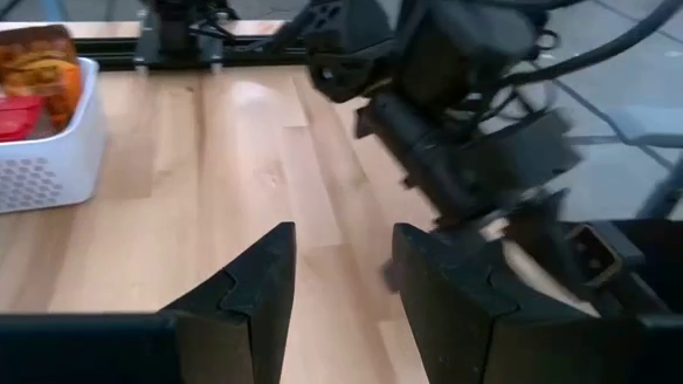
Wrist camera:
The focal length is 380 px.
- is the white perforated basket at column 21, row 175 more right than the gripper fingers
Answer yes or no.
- no
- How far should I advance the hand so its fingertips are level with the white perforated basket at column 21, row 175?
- Around 20.4 centimetres to go.
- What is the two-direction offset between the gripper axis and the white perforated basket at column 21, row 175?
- It's 25.9 centimetres left and 5.3 centimetres down.
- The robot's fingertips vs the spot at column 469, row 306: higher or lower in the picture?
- In the picture, the robot's fingertips appear higher than the spot at column 469, row 306.
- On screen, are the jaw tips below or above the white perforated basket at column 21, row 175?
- In the image, the jaw tips are below the white perforated basket at column 21, row 175.
